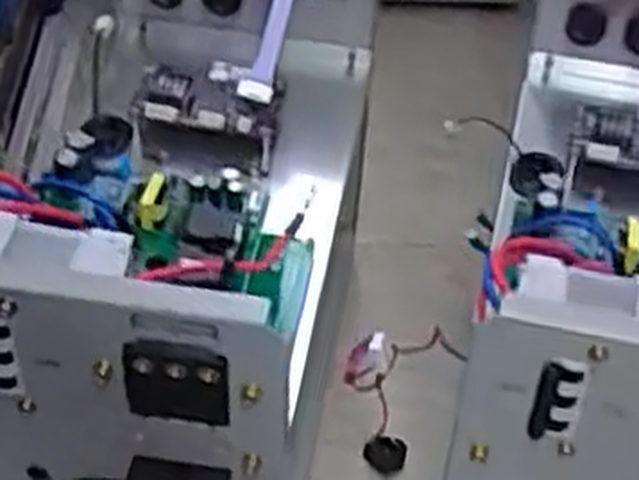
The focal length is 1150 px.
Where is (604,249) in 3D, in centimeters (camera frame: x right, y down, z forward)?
(15.8, 0.5, 63.1)

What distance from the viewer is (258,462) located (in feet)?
1.817

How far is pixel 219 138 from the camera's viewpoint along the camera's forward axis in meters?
0.729

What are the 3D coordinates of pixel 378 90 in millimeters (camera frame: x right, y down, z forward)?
(57, -143, 1113)

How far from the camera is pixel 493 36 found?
46.57 inches

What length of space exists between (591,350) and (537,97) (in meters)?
0.366

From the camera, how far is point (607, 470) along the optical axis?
551mm

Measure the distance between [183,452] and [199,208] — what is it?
0.491 ft

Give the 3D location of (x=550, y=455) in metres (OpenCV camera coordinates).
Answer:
(0.113, 0.106, 0.553)

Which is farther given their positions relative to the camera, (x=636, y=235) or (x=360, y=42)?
(x=360, y=42)

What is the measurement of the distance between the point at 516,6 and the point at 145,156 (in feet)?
1.831

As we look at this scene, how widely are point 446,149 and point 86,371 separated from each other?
1.870ft

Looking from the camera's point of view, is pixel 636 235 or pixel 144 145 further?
pixel 144 145

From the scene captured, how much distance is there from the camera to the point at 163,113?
2.418 ft

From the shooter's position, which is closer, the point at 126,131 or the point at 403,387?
the point at 126,131

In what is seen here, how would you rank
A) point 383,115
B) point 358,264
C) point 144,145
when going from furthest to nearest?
point 383,115
point 358,264
point 144,145

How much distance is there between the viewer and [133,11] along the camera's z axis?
81.7cm

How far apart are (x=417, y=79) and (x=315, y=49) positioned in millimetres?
348

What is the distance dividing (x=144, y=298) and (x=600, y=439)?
22.4 centimetres

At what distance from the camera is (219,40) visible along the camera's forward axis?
2.721 ft

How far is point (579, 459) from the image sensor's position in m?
0.550

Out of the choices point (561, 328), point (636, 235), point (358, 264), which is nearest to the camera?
point (561, 328)

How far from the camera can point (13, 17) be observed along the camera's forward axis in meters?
1.111
